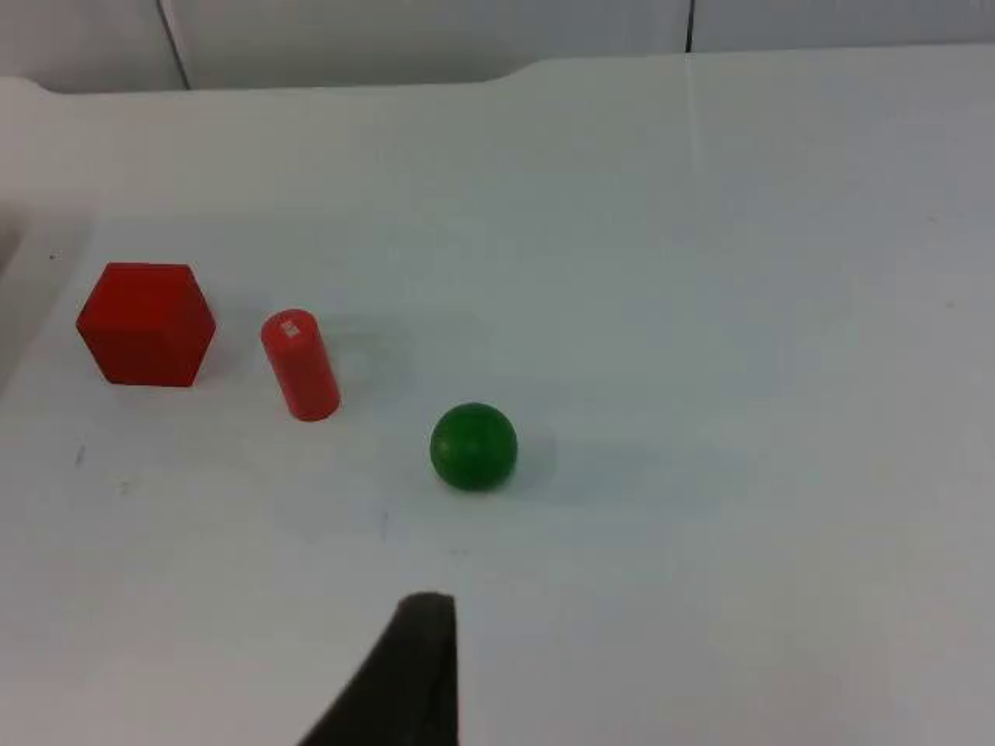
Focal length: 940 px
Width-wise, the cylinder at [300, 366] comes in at thirty millimetres.
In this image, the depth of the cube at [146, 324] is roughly five hundred one millimetres.
